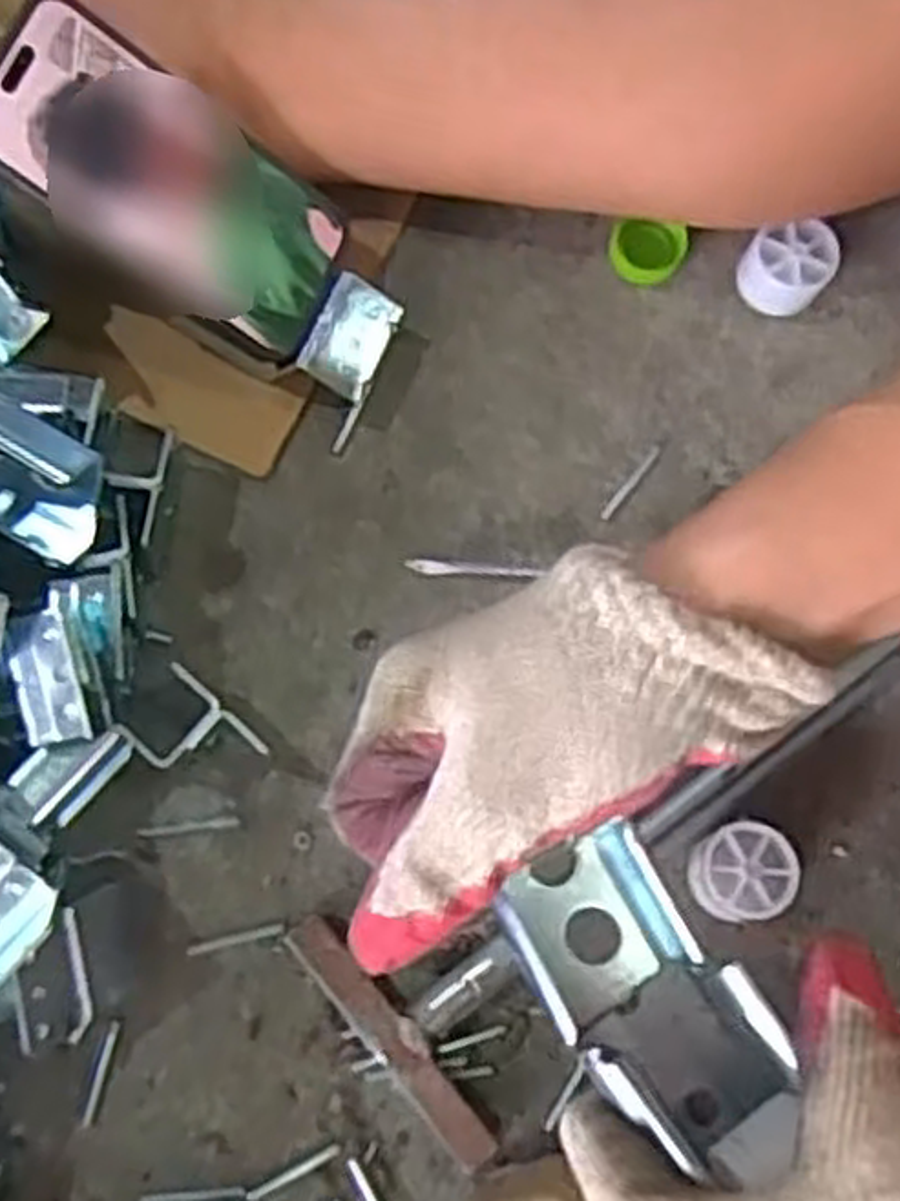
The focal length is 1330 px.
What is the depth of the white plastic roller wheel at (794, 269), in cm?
54.5
